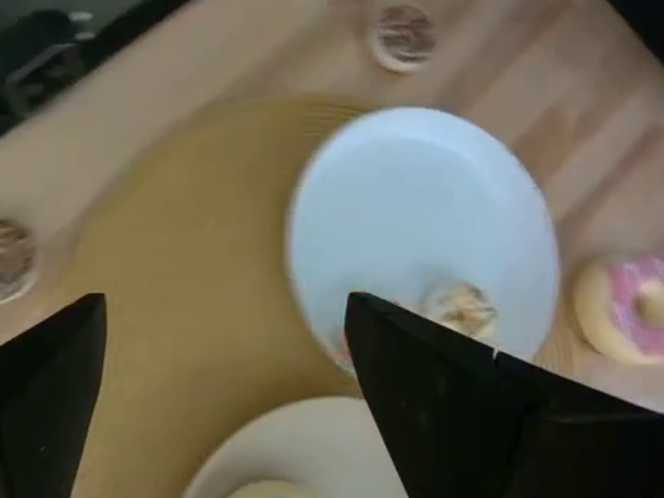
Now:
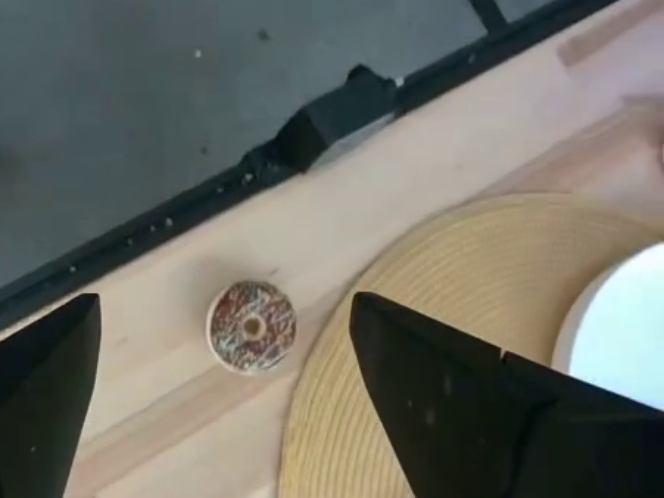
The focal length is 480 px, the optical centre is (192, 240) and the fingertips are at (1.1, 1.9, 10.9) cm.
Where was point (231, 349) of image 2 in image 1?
out of view
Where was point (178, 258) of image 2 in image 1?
out of view
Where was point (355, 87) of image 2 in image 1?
[20, 26]
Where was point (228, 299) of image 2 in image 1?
out of view
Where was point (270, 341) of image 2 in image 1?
[9, 268]
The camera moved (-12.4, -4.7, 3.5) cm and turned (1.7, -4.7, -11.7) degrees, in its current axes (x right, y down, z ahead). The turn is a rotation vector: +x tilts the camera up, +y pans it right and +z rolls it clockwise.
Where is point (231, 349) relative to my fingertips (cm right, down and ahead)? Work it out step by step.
Same point in image 1: out of view, so can't triangulate
Estimated depth ≈ 24.4 cm
Right of the camera = (x - centre x) * depth / focal length = (231 - 192) * 24.4 / 480 = 2.0 cm
Down from the camera = (y - centre y) * depth / focal length = (349 - 240) * 24.4 / 480 = 5.5 cm
From the fingertips = (right, down, depth) - fingertips = (2.0, 5.5, 24.4) - (1.1, 1.9, 10.9) = (0.9, 3.6, 13.5) cm
If I closed now, would that point be between the fingertips? no
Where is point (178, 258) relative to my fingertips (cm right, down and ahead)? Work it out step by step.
Same point in image 1: out of view, so can't triangulate
Estimated depth ≈ 26.4 cm
Right of the camera = (x - centre x) * depth / focal length = (178 - 192) * 26.4 / 480 = -0.8 cm
Down from the camera = (y - centre y) * depth / focal length = (258 - 240) * 26.4 / 480 = 1.0 cm
From the fingertips = (right, down, depth) - fingertips = (-0.8, 1.0, 26.4) - (1.1, 1.9, 10.9) = (-1.9, -0.9, 15.5) cm
If I closed now, would that point be between the fingertips? no
